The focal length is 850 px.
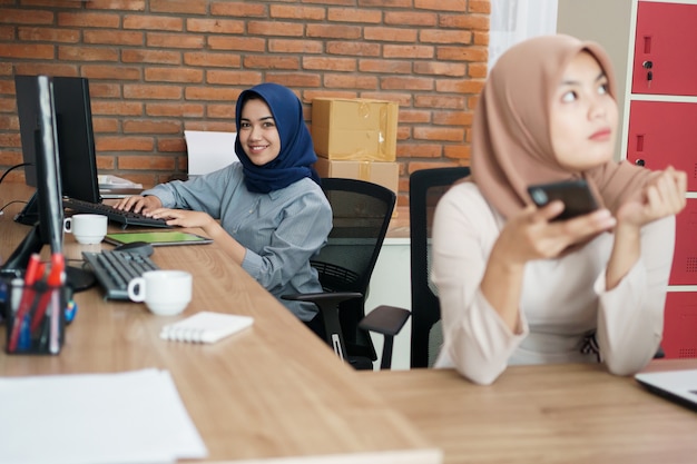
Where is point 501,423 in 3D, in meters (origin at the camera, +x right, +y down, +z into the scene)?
(0.21, 0.26, 1.16)

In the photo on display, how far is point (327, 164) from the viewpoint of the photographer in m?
3.42

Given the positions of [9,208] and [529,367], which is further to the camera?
[9,208]

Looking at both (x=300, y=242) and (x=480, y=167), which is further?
(x=300, y=242)

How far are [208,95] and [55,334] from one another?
262 cm

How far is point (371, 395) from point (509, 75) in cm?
72

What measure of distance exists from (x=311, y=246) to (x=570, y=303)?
115 cm

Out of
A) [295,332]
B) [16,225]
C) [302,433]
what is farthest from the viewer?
[16,225]

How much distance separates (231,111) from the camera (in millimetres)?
3691

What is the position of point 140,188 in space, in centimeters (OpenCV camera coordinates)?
(-80, -17, 329)

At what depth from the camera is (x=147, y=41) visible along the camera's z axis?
3580mm

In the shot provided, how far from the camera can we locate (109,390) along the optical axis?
39.8 inches

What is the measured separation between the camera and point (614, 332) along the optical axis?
137cm

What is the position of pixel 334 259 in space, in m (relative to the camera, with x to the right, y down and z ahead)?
(-0.04, 0.09, 2.62)

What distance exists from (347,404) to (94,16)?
9.64 feet

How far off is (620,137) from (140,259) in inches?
86.9

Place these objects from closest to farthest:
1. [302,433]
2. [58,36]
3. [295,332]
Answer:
1. [302,433]
2. [295,332]
3. [58,36]

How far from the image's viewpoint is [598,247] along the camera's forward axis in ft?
5.05

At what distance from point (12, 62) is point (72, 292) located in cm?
238

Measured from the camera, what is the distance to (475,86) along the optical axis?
390cm

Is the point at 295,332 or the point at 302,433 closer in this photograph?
the point at 302,433

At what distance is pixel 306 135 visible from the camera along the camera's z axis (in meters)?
2.93

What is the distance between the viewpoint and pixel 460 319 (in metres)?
1.36
